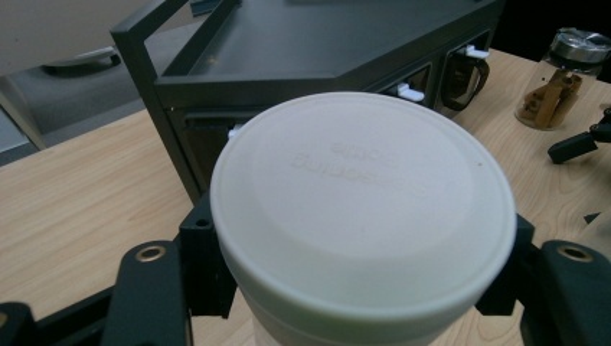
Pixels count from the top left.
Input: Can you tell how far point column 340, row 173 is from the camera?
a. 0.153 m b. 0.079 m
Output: b
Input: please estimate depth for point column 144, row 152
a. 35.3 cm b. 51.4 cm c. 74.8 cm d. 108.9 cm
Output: a
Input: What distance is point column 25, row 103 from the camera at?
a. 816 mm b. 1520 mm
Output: b
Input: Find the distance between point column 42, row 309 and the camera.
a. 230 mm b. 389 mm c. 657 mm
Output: a
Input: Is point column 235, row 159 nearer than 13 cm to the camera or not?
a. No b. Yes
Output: b
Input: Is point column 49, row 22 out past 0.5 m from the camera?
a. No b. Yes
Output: b
